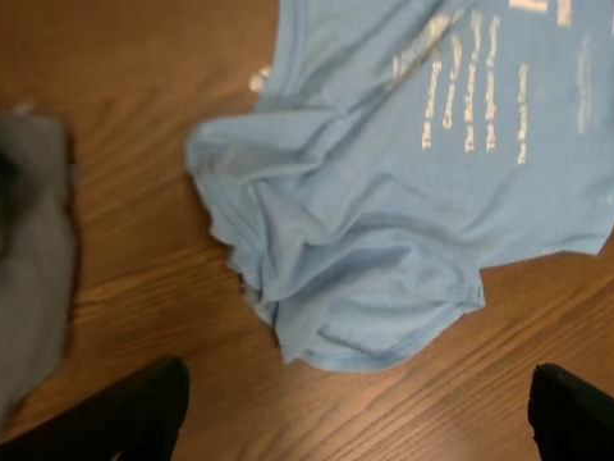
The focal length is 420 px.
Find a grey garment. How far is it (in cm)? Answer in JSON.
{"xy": [15, 339], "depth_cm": 24.9}
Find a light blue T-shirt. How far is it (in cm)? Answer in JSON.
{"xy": [432, 158], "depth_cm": 35.5}
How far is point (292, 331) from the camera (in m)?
0.34
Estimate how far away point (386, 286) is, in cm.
34.9
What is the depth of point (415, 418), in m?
0.37
